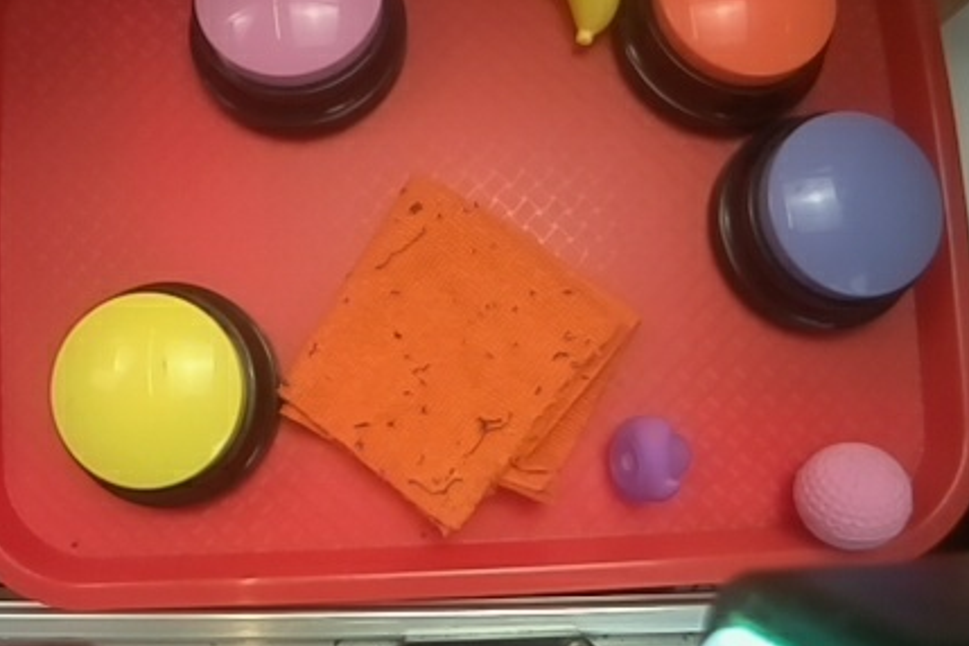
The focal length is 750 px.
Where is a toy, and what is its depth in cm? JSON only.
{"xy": [651, 461], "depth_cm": 26.9}
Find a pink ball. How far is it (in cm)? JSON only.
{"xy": [854, 495], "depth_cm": 26.0}
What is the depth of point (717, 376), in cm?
29.6
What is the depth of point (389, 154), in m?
0.30
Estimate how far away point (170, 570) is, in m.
0.28
